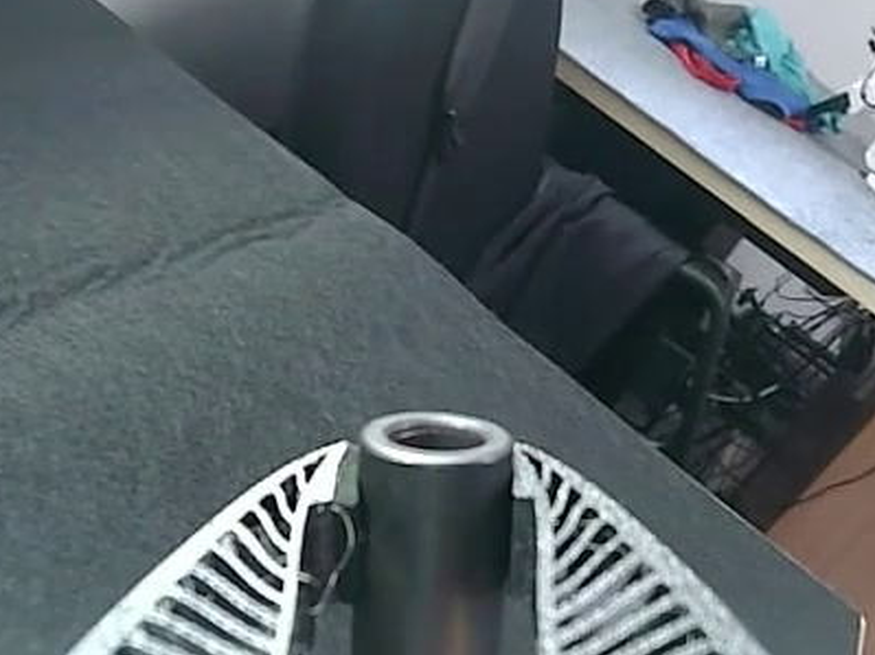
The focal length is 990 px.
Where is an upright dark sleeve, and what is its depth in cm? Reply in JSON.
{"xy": [430, 568], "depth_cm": 11.9}
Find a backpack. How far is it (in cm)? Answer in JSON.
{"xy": [435, 20], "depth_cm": 60.8}
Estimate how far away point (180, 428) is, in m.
0.310
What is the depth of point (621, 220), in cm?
80.0
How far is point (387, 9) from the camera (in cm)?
58.0
